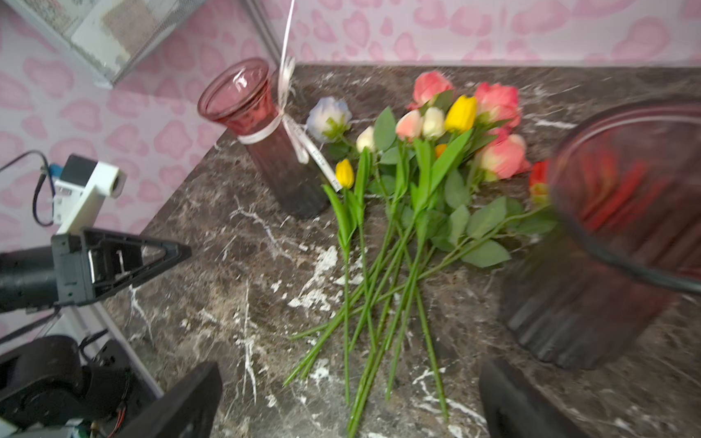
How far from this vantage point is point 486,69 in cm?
51.5

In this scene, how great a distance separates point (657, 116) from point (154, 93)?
2.628 feet

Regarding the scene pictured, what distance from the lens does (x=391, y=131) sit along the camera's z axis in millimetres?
439

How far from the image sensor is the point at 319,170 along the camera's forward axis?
42.4 cm

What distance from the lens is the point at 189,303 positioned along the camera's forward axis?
47.2 centimetres

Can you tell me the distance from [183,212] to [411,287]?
53.2 centimetres

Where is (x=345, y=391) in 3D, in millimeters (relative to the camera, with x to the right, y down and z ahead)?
(-6, 189, 322)

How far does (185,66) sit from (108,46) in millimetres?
211

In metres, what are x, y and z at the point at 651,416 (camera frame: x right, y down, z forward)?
(0.259, 0.159, 0.241)

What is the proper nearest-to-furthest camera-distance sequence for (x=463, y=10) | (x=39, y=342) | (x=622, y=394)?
(x=622, y=394), (x=39, y=342), (x=463, y=10)

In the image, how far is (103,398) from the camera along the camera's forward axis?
14.56 inches

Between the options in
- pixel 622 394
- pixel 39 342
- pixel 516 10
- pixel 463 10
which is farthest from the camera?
pixel 463 10

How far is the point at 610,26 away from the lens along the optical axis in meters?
0.42

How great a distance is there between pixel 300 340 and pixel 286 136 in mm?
261

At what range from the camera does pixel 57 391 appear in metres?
0.31

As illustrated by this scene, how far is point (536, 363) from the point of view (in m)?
0.28

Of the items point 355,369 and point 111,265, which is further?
point 355,369

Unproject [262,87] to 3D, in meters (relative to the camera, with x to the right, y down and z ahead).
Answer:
(-0.101, -0.140, 0.313)

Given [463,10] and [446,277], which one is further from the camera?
[463,10]

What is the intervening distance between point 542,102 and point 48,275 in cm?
65.7

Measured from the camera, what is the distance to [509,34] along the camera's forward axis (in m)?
0.50

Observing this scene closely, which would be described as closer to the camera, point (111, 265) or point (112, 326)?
point (111, 265)

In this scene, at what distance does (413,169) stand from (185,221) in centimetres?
48.9
